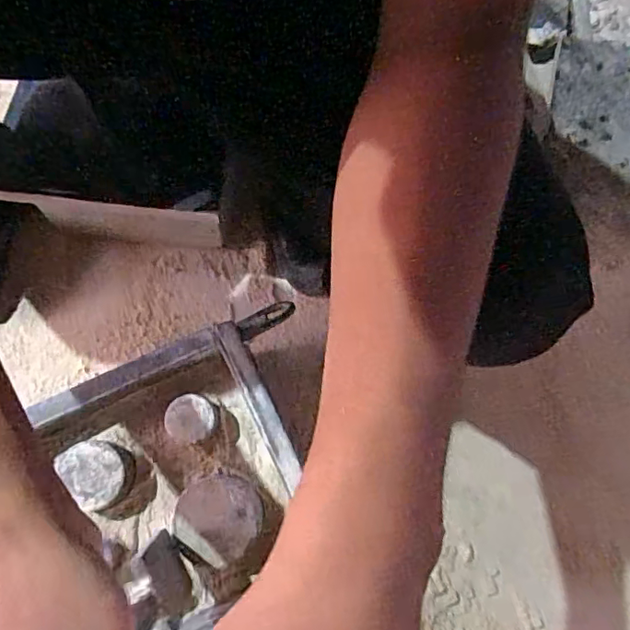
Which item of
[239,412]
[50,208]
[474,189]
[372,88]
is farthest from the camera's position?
[50,208]

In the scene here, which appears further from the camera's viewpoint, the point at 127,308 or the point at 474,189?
the point at 127,308

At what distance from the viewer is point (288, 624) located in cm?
14.6

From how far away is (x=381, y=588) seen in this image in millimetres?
152

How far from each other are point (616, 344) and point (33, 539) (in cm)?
64.9

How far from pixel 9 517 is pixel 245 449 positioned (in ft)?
0.903

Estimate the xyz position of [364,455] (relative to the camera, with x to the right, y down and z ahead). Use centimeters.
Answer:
(1.5, 4.2, 16.1)

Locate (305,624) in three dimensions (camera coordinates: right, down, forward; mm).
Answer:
(-3, 83, 144)

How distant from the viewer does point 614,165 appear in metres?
0.648

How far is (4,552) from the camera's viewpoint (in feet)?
0.769

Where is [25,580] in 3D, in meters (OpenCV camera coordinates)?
(-0.124, 0.114, 0.231)

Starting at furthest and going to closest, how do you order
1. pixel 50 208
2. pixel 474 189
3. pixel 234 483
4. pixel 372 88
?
pixel 50 208, pixel 234 483, pixel 372 88, pixel 474 189

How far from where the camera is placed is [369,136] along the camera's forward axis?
0.778 ft

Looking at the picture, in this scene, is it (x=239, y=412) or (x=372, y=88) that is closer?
(x=372, y=88)

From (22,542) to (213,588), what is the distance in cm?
27.4

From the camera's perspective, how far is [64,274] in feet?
2.035

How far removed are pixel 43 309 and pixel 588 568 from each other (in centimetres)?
64.8

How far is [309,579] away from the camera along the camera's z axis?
14.9 centimetres

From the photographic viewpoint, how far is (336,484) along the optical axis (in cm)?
15.8

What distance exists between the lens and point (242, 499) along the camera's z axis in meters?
0.457

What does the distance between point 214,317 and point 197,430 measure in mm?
182

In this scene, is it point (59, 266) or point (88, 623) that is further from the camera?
point (59, 266)

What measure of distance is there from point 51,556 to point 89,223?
0.452 metres
